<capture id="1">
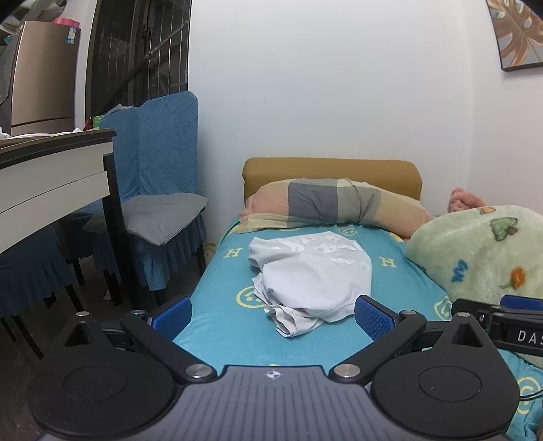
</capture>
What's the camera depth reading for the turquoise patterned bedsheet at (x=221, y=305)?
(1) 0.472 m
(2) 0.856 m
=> 1
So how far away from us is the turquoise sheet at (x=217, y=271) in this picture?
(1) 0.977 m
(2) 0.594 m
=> 2
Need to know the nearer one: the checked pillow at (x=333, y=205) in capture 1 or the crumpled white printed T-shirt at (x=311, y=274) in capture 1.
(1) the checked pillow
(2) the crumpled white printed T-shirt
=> 2
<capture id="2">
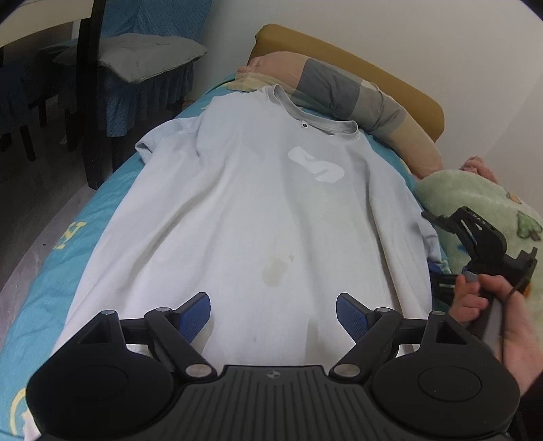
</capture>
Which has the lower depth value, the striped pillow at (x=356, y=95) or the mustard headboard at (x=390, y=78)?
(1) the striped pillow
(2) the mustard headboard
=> 1
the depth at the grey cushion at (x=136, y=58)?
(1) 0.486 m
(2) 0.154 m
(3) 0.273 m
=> 1
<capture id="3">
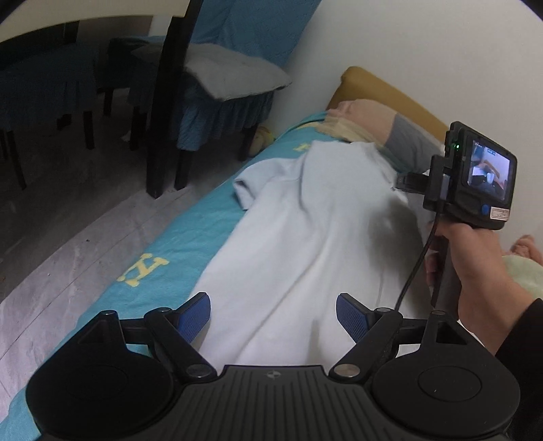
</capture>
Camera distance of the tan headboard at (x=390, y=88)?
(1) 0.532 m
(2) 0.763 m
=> 2
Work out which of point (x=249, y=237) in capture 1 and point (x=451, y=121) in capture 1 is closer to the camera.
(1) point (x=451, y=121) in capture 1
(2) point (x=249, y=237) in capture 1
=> 2
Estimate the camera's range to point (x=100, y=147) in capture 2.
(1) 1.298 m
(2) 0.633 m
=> 2
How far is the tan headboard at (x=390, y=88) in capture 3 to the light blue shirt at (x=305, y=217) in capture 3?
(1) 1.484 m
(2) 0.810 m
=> 2
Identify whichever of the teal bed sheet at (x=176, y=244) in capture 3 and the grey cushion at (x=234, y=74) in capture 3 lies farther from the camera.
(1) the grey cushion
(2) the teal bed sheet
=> 1
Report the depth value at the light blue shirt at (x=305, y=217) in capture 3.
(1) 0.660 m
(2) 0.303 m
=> 2
